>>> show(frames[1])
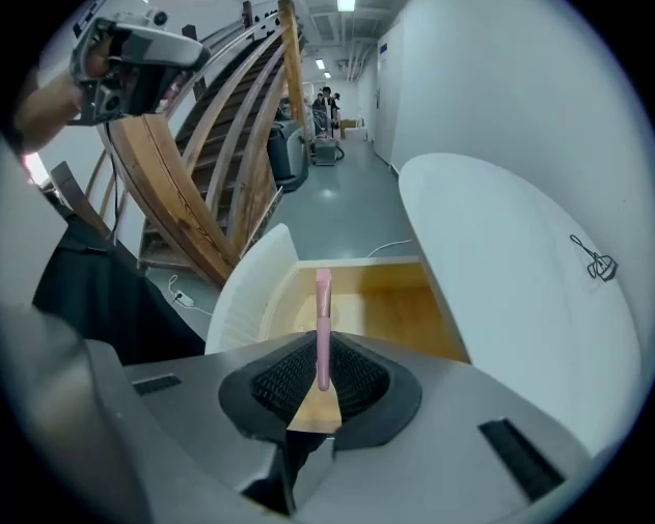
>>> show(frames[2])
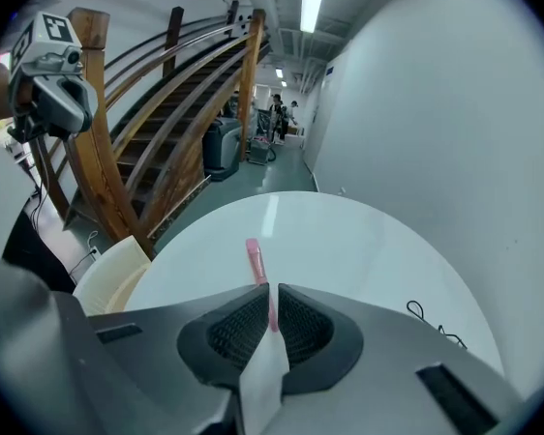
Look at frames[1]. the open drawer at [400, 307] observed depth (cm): 29
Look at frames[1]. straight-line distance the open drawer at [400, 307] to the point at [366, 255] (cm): 81
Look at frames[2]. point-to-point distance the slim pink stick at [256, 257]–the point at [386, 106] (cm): 110
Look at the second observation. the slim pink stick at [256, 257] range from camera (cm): 18
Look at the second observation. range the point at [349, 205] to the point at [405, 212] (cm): 40
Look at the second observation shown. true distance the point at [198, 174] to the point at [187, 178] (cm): 21
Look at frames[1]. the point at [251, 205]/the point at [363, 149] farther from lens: point at [363, 149]
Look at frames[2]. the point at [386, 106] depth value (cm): 61
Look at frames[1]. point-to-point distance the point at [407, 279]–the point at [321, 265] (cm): 17
